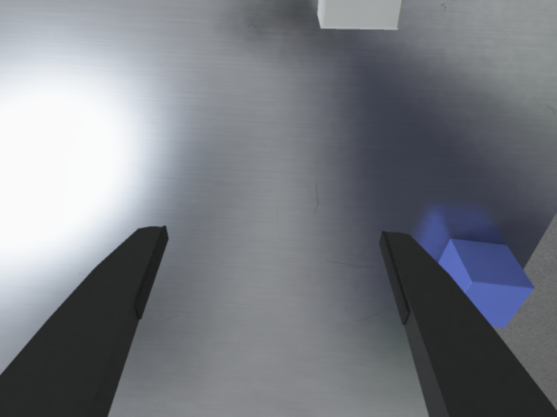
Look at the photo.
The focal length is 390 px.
the cube at pixel (487, 278) z distance from camera: 253 millimeters.
viewer distance to pixel (134, 57): 214 millimeters.
pixel (102, 5) depth (from camera): 199 millimeters.
farther from lens, pixel (107, 198) or pixel (370, 307): Pixel (370, 307).
sensor-to-pixel (433, 132) distance: 235 millimeters.
deeper object, pixel (549, 357) vs pixel (182, 401): Pixel (549, 357).
dist pixel (549, 357) to the cube at pixel (487, 278): 1708 millimeters.
Euclidean distance pixel (102, 5) to pixel (107, 198): 125 millimeters.
